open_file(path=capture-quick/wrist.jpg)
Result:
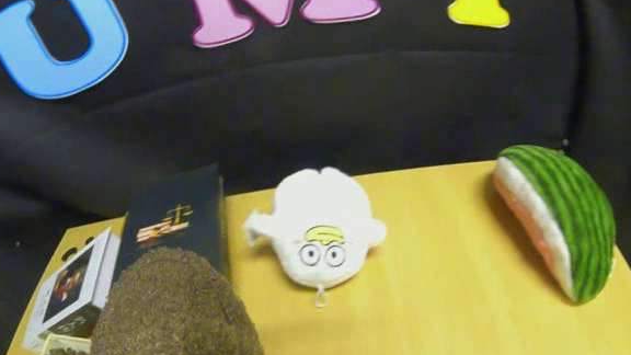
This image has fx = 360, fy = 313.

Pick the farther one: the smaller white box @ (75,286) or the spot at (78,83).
spot at (78,83)
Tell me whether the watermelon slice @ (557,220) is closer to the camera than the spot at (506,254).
yep
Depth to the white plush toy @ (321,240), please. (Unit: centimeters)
46.7
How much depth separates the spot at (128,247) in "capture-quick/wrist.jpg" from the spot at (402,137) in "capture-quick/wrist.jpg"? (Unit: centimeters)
37.5
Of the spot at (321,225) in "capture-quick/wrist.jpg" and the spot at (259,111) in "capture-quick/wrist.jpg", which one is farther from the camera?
spot at (259,111) in "capture-quick/wrist.jpg"
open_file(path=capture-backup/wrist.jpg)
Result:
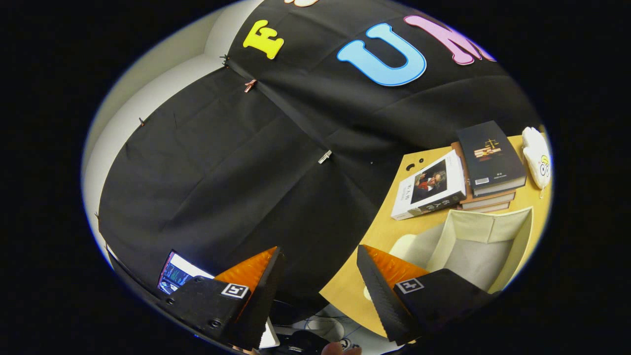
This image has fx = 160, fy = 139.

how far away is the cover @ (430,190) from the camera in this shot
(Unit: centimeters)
38.2
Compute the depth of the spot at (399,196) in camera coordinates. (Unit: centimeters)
53.4
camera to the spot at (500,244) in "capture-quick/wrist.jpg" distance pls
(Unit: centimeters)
52.7
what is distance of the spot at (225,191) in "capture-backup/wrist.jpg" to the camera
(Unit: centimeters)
68.7
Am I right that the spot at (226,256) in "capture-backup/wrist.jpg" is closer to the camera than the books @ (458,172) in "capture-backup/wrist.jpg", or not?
nope
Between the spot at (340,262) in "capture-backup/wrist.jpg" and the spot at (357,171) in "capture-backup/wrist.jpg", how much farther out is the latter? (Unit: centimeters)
14.2
